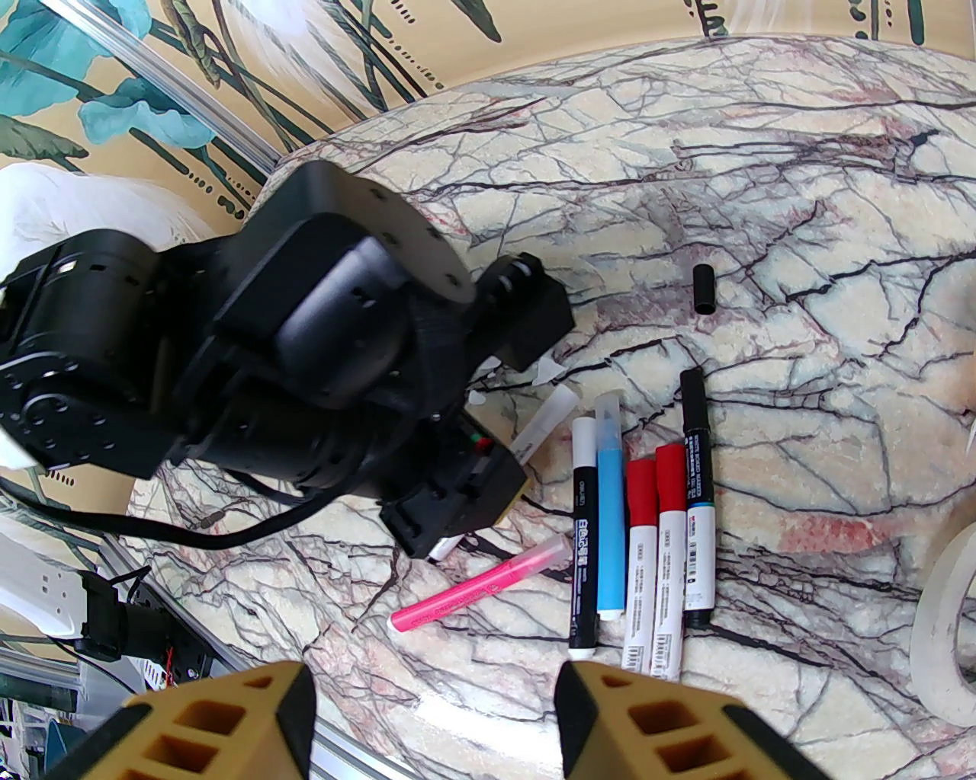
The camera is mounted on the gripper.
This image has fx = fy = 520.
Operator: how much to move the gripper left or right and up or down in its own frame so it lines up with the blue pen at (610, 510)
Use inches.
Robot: right: 3.6 in and down: 3.8 in
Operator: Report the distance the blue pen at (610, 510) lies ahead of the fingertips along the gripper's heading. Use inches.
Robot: 6.0 in
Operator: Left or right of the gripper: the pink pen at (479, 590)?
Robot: right
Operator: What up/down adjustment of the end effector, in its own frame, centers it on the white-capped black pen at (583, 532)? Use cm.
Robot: down: 10.7 cm
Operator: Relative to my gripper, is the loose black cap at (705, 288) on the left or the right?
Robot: right
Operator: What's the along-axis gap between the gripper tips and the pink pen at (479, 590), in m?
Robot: 0.150 m
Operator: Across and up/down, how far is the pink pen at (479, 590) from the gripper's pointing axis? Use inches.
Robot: right: 0.9 in and down: 6.1 in
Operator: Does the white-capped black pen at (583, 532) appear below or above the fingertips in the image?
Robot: above
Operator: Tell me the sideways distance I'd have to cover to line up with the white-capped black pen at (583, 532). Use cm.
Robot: right: 7.8 cm
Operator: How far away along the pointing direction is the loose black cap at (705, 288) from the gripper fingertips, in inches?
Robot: 9.0 in
